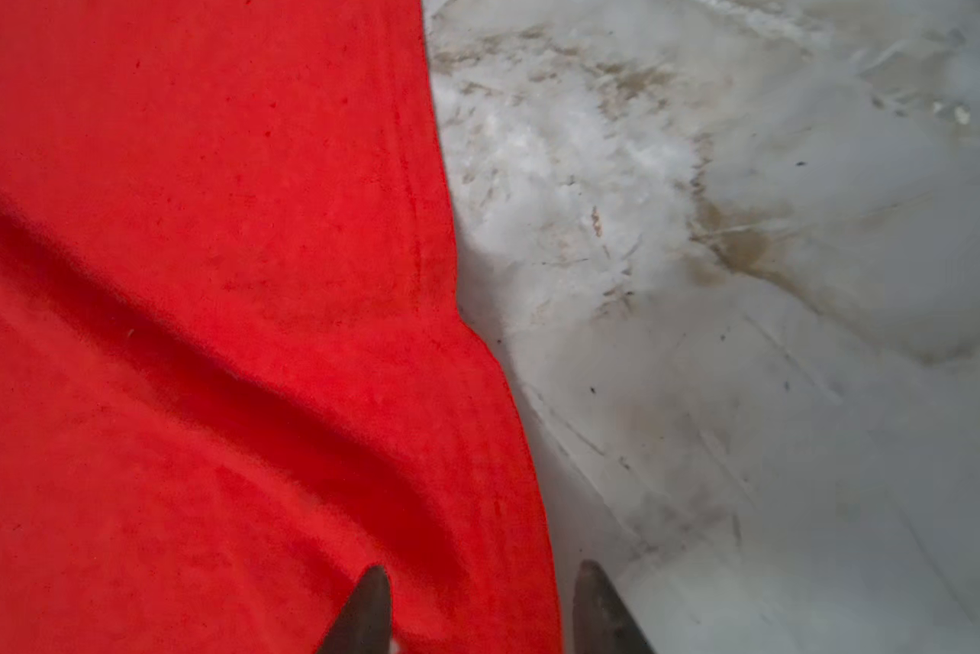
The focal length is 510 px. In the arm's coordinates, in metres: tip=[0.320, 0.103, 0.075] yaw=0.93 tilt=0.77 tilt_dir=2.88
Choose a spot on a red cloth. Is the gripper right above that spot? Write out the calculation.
Red cloth: at (134, 392)
Spot straight below the gripper: (545, 530)
Error right in the picture ≈ -0.163 m
Error up in the picture ≈ 0.040 m
Picture right, in the arm's axes = (cos(yaw), sin(yaw)) = (cos(0.93), sin(0.93)) = (0.598, 0.802)
Picture up, in the arm's axes = (-sin(yaw), cos(yaw)) = (-0.802, 0.598)
Move = error right * picture right + error up * picture up = -0.163 * (0.598, 0.802) + 0.040 * (-0.802, 0.598) = (-0.130, -0.107) m
Goal = tip + move = (0.320, 0.103) + (-0.130, -0.107) = (0.190, -0.004) m
Length of the move = sqrt((-0.130)^2 + (-0.107)^2) = 0.168 m
Lined up (within 0.02 m)? 0.168 >= 0.02, so no
